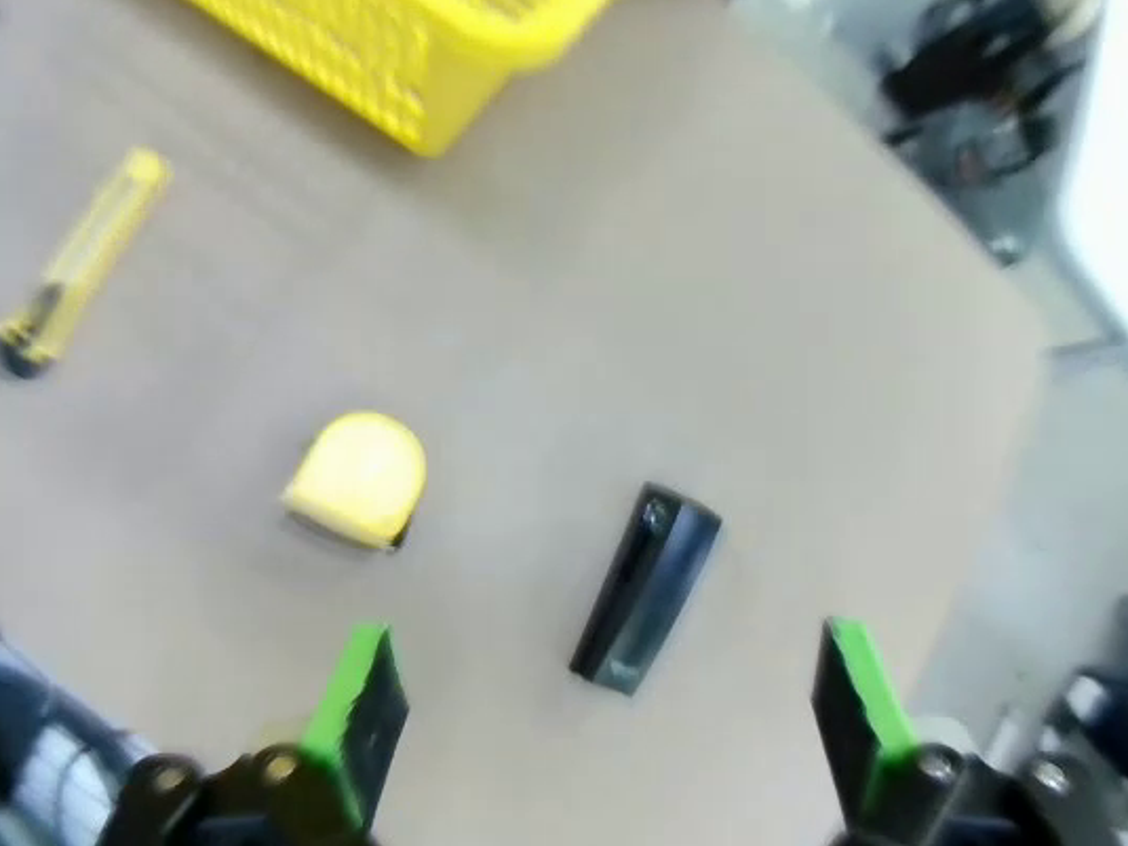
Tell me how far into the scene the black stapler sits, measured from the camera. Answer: ~385 mm
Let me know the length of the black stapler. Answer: ~108 mm
